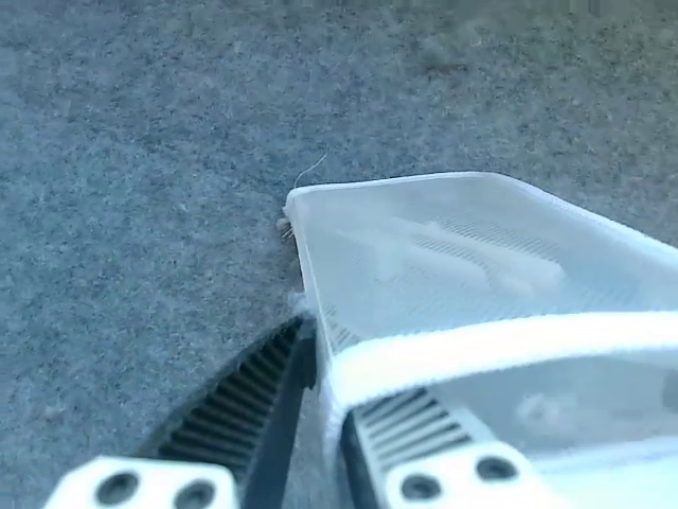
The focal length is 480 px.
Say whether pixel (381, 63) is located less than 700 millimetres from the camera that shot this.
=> yes
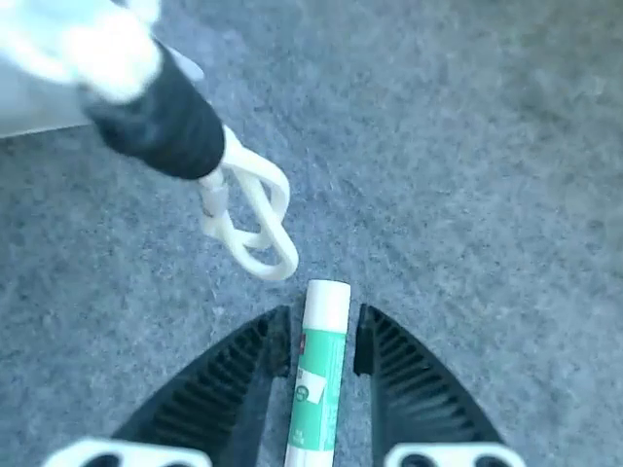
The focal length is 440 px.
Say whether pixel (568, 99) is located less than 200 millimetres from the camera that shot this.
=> no
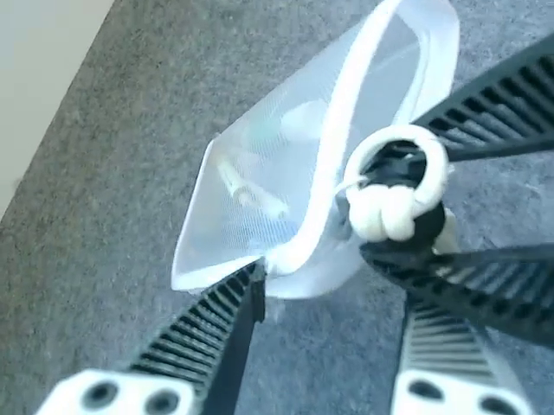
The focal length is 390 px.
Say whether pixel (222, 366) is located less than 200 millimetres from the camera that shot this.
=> yes
